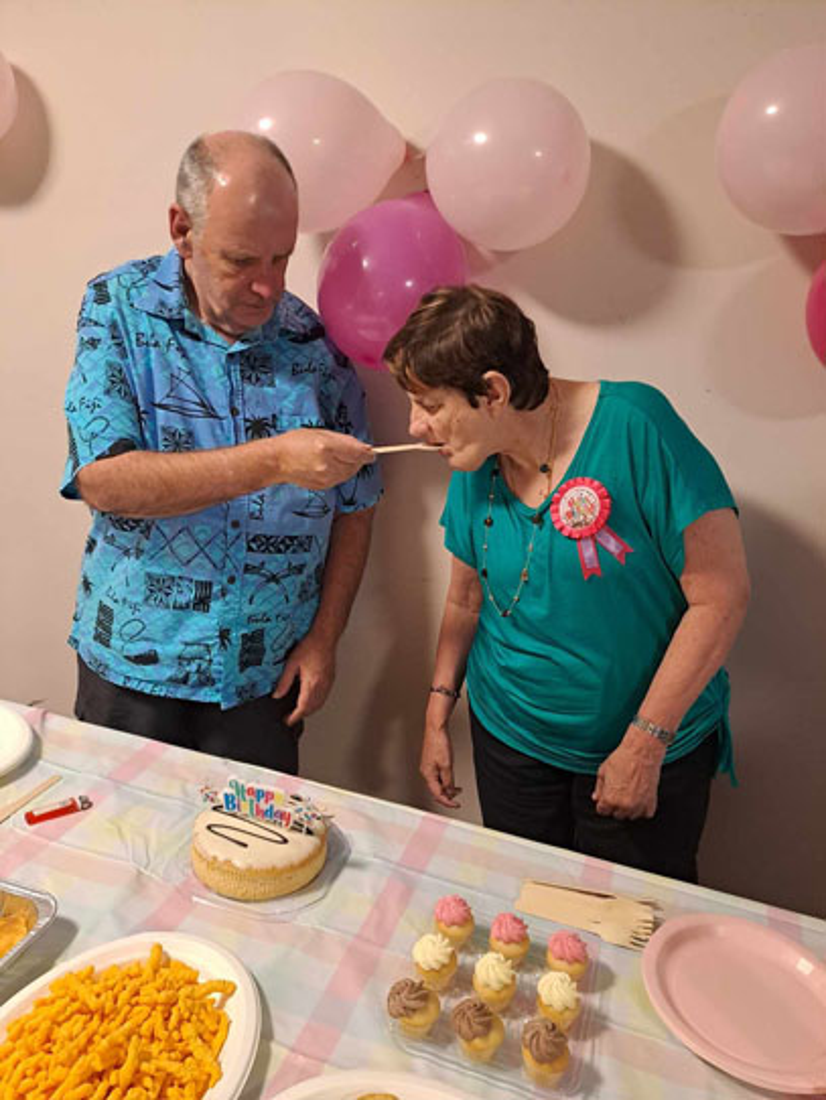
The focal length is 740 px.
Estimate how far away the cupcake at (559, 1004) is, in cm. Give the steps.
Endpoints: (562, 971), (562, 1029)
Physical size ~ 6.3 cm
Apparent size = 1029 - 971 = 58 px
Depth = focal length * physical size / apparent size = 740 * 6.3 / 58 = 80.4 cm
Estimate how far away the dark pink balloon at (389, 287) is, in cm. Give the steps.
Endpoints: (440, 214), (326, 330)
Physical size ~ 31.6 cm
Apparent size = sqrt((440 - 326)**2 + (330 - 214)**2) = 163 px
Depth = focal length * physical size / apparent size = 740 * 31.6 / 163 = 143.5 cm
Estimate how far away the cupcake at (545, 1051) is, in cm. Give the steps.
Endpoints: (545, 1018), (545, 1086)
Physical size ~ 6.9 cm
Apparent size = 1086 - 1018 = 68 px
Depth = focal length * physical size / apparent size = 740 * 6.9 / 68 = 75.1 cm
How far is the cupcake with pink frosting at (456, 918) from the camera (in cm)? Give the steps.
Endpoints: (456, 895), (456, 948)
Physical size ~ 6.5 cm
Apparent size = 948 - 895 = 53 px
Depth = focal length * physical size / apparent size = 740 * 6.5 / 53 = 90.8 cm
